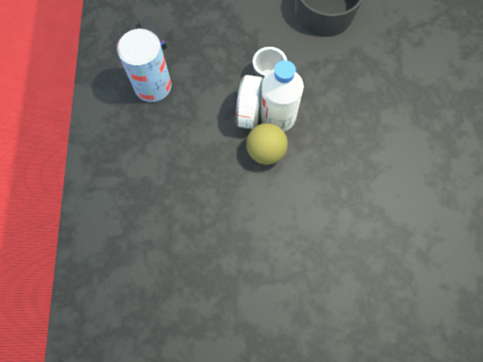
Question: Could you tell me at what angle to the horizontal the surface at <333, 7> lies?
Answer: 0°

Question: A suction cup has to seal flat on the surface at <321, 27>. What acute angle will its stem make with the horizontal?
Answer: 5°

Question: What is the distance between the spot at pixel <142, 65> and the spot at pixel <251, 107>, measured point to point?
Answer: 178 mm

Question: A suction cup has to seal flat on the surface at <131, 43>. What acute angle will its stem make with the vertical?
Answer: 0°

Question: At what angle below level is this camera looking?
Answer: 71°

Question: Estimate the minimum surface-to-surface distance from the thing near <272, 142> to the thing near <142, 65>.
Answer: 170 mm

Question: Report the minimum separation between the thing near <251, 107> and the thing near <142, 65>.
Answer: 129 mm

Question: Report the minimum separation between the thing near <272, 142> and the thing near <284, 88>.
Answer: 7 mm

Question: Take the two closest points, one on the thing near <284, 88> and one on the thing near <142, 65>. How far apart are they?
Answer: 165 mm

